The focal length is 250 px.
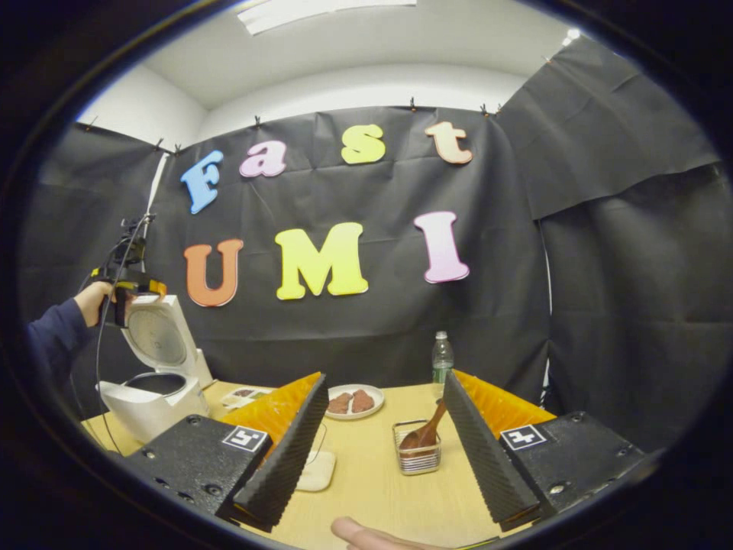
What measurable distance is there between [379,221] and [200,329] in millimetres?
910

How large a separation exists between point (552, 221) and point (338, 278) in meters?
0.89

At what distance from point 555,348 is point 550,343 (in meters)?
0.04

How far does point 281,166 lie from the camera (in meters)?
0.98

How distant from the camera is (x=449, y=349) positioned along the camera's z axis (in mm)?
631

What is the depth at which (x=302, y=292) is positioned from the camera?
3.040 feet

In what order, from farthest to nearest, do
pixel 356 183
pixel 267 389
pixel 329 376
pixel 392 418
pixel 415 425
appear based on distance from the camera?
pixel 356 183, pixel 329 376, pixel 267 389, pixel 392 418, pixel 415 425

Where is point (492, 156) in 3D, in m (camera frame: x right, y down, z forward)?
(0.567, -0.626, 0.887)

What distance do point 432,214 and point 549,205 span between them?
496 mm

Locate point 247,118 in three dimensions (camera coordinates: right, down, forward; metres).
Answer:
(-0.719, -1.044, 1.019)

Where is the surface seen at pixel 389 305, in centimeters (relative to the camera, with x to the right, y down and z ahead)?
(8.5, 12.9, 88.4)

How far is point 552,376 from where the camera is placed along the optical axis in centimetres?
71.7

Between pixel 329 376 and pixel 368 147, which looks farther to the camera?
pixel 368 147

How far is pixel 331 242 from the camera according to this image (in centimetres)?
95.2

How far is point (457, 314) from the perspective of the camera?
84.7 centimetres

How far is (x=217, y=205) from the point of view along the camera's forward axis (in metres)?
0.93

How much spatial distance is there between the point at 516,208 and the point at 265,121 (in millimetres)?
1371

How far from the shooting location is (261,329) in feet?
2.91

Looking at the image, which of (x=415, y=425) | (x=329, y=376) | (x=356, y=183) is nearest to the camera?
(x=415, y=425)

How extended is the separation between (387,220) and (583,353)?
96.7cm

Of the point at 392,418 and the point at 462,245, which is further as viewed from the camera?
the point at 462,245

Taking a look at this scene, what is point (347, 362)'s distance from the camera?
34.00 inches
